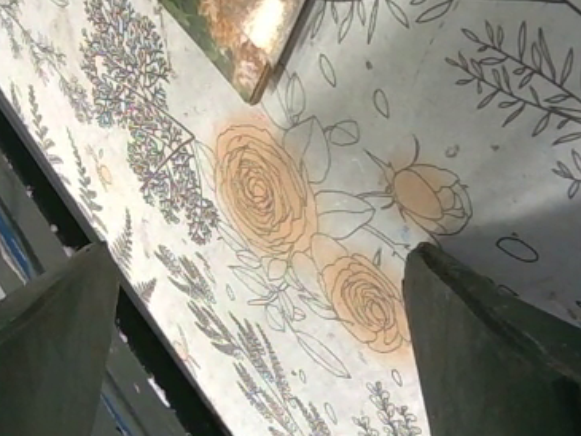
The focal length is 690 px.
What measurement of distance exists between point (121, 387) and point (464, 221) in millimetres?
239

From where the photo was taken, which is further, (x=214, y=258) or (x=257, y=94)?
(x=214, y=258)

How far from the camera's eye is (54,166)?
0.288 m

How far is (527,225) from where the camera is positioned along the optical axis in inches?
5.14

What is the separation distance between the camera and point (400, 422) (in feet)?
0.600

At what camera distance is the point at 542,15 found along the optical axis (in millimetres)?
111

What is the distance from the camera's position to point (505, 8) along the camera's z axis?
0.116 m

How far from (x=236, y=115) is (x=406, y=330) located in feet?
0.229

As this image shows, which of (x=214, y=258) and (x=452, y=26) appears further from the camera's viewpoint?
(x=214, y=258)

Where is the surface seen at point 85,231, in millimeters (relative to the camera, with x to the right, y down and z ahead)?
(-89, 6, 294)

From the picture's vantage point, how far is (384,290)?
167mm

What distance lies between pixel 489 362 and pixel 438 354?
29 millimetres

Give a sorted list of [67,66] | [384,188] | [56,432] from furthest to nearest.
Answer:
[67,66], [384,188], [56,432]

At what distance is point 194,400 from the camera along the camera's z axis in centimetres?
28.7

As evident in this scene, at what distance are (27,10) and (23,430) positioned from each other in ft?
0.648

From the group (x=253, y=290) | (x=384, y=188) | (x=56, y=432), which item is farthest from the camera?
(x=253, y=290)

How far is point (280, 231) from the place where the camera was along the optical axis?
0.616 ft

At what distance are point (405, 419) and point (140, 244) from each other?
12.0cm

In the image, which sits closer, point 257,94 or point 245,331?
point 257,94

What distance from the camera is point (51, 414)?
0.106 m

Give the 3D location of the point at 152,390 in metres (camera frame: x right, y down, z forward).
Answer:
(-0.061, 0.075, 0.305)

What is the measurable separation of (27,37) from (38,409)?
0.644 ft

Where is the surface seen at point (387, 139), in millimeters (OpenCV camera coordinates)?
(20, -17, 147)
